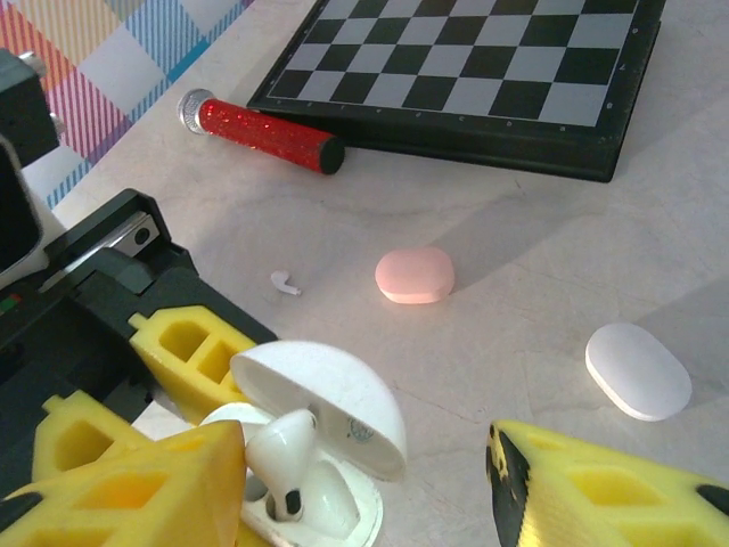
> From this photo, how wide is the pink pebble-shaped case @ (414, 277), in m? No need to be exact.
The pink pebble-shaped case @ (414, 277) is roughly 0.04 m across.
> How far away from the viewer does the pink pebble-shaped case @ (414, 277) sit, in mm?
Seen from the camera, the pink pebble-shaped case @ (414, 277) lies at a depth of 334 mm.
